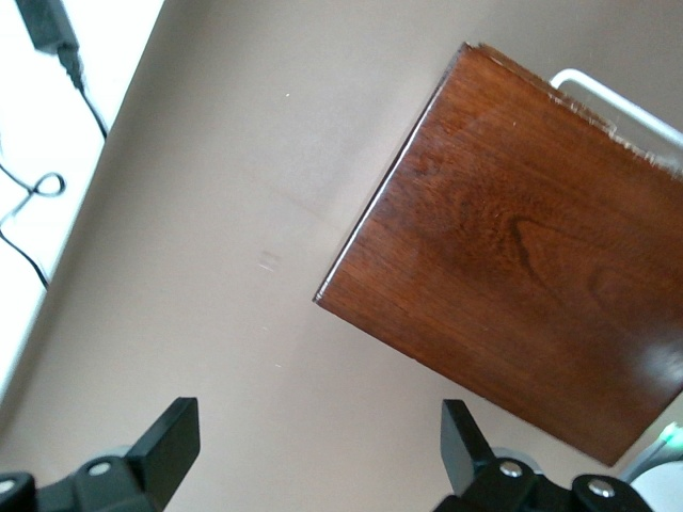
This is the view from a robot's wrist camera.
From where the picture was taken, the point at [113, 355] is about 65.7 cm away.
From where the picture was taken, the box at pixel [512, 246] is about 36.2 cm away.
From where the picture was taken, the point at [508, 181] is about 35.0 cm away.
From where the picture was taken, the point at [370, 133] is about 55.0 cm away.
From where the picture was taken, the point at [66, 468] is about 71.5 cm away.
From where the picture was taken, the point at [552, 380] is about 38.9 cm away.
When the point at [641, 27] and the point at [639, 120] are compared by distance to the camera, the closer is the point at [639, 120].
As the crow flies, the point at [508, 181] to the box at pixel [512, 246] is 5.7 cm.
